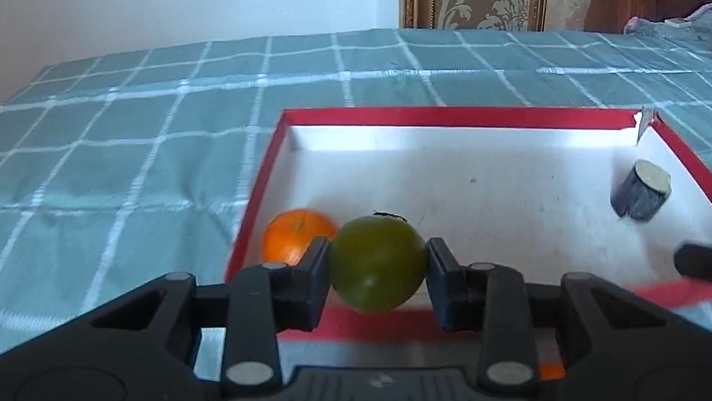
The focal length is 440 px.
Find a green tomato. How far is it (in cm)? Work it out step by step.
Location: (377, 254)
Opposite edges: (368, 216), (387, 310)
Size in the image = √((387 - 368)² + (310 - 216)²) = 96 px
Actual size ≈ 3.1 cm
Depth = focal length · actual size / size in the image = 440 · 3.1 / 96 = 14.2 cm
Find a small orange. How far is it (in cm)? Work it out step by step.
Location: (291, 230)
Opposite edges: (261, 257), (322, 214)
Size in the image = √((322 - 261)² + (257 - 214)²) = 75 px
Actual size ≈ 3.8 cm
Depth = focal length · actual size / size in the image = 440 · 3.8 / 75 = 22.3 cm
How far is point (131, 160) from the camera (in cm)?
32.6
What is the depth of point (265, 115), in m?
0.398
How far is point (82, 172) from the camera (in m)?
0.307
